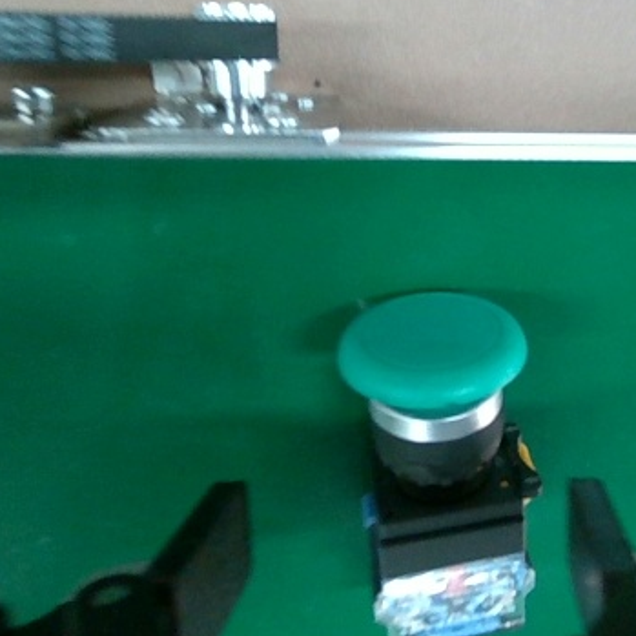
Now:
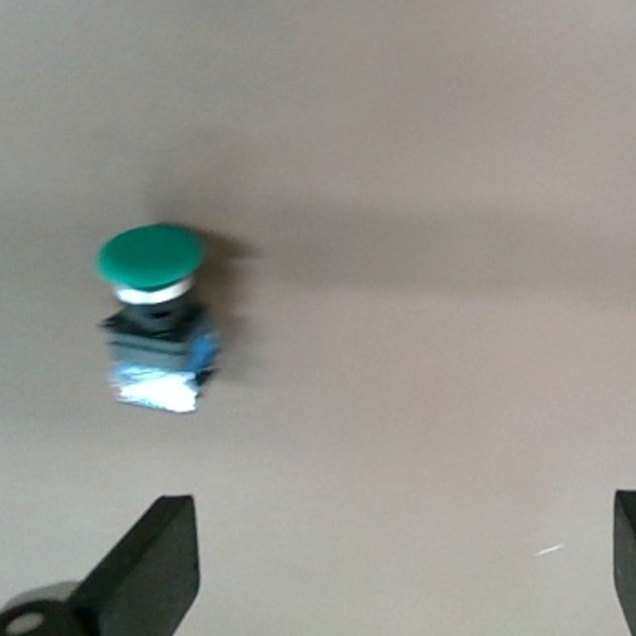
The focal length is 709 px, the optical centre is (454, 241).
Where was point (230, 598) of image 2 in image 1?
out of view
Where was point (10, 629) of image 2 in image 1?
on the gripper
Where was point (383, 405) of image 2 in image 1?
out of view
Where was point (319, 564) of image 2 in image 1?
out of view
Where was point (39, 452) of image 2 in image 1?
out of view
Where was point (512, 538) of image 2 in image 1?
out of view
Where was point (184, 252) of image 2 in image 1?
out of view
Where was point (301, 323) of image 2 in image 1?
out of view
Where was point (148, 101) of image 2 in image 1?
out of view
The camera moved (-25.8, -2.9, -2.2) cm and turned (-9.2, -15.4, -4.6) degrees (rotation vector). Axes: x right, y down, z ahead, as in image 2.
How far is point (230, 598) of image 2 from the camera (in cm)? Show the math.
Match in image 1: out of view, so can't triangulate
Depth by eye ≈ 41.6 cm
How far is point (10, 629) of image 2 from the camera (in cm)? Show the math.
Match in image 1: it moves with the camera, so can't triangulate
Depth by eye ≈ 10.0 cm
